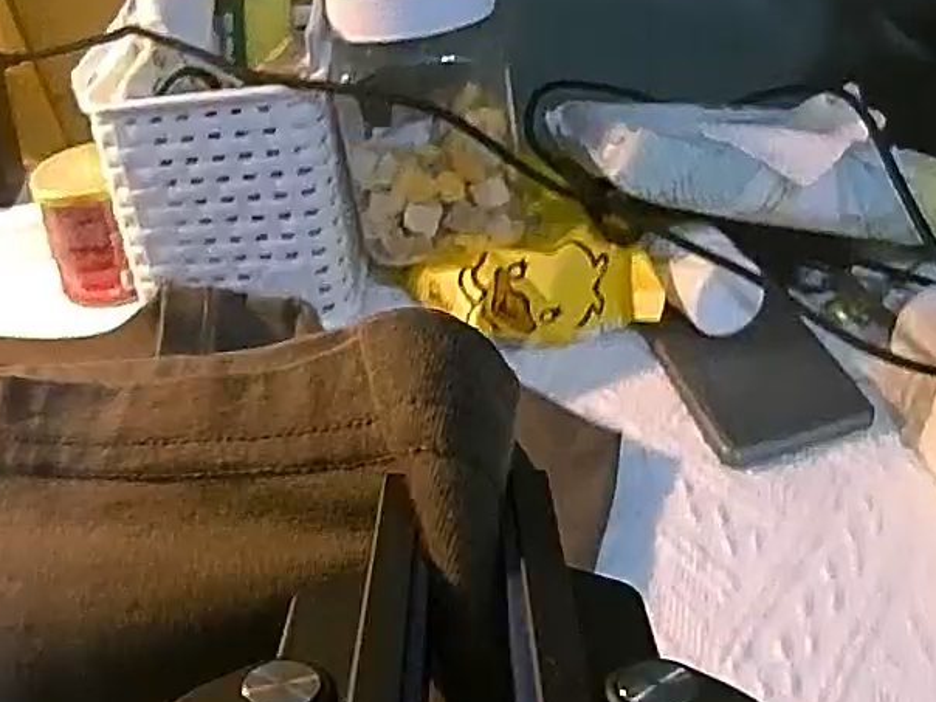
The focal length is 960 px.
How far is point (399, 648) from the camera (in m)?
0.08
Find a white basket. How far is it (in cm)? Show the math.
Pixel: (225, 182)
Opposite edges: (102, 162), (349, 195)
Span in the image = √((349 - 102)² + (195 - 162)²) = 249 px
Real span ≈ 10.1 cm
Depth = focal length · real span / span in the image = 960 · 10.1 / 249 = 38.9 cm
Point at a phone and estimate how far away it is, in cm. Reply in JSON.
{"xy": [767, 392], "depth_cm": 34.2}
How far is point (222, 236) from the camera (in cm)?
37.9
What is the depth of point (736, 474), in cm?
31.7
